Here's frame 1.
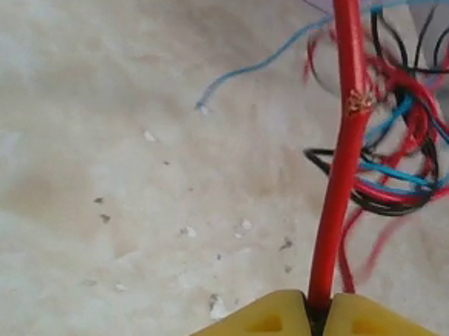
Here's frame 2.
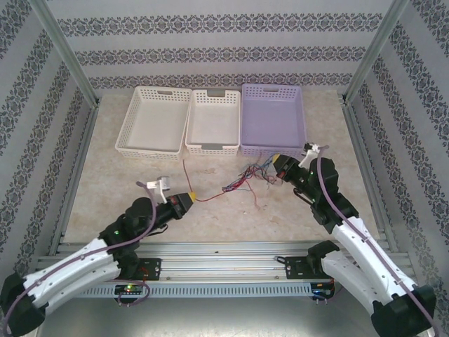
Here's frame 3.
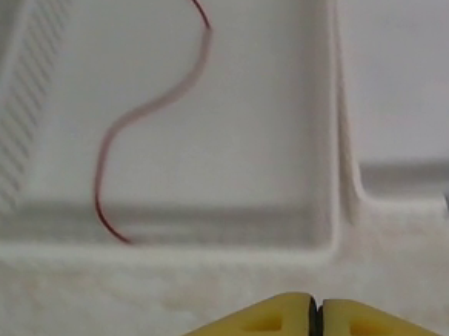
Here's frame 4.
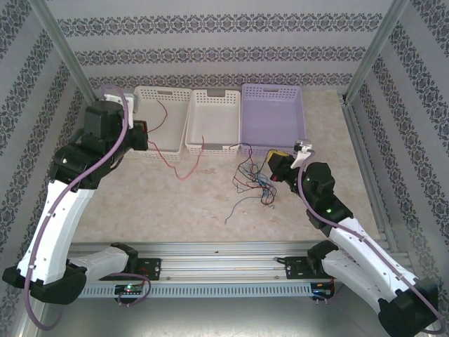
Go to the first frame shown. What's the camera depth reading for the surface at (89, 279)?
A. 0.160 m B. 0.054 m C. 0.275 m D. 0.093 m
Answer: C. 0.275 m
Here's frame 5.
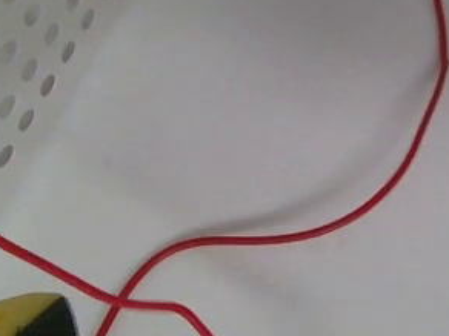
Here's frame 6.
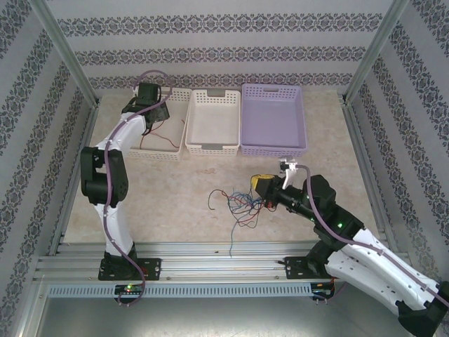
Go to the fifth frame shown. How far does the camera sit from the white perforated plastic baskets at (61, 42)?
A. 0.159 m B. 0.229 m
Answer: B. 0.229 m
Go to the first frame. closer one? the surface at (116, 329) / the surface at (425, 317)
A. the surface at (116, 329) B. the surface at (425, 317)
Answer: A. the surface at (116, 329)
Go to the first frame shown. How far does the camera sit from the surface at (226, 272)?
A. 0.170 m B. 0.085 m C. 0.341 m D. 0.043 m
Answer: C. 0.341 m
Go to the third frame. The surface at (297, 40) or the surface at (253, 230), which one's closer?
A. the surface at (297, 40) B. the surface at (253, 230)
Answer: B. the surface at (253, 230)
